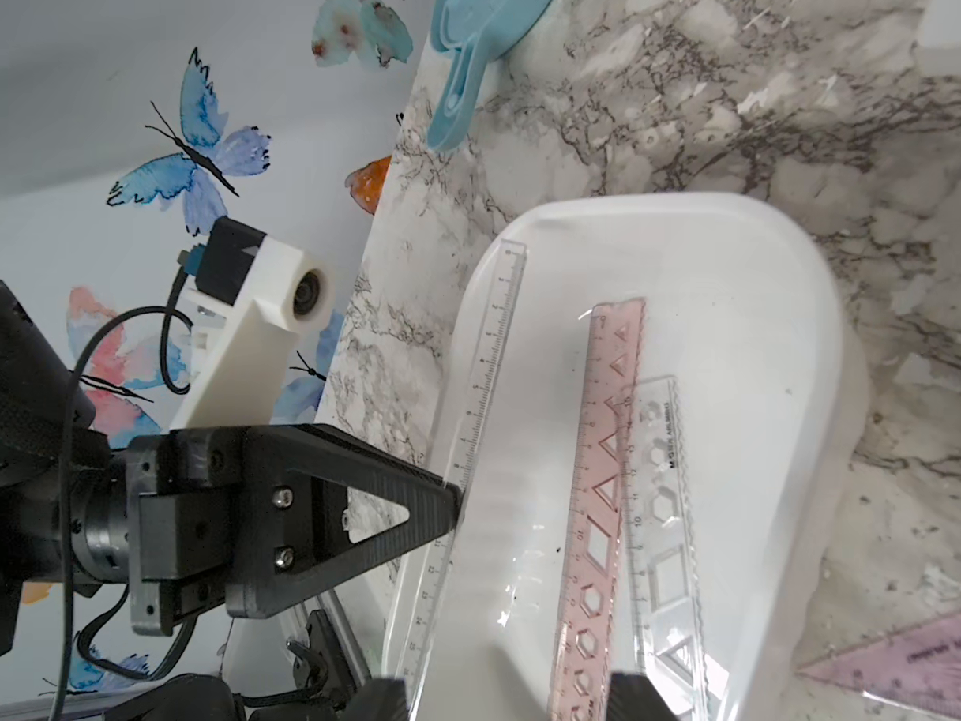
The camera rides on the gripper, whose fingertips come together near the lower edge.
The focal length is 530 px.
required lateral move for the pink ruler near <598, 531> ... Right.
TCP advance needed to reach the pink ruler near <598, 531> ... 13.4 cm.
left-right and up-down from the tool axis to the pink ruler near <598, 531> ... 4.8 cm to the right and 6.8 cm down.
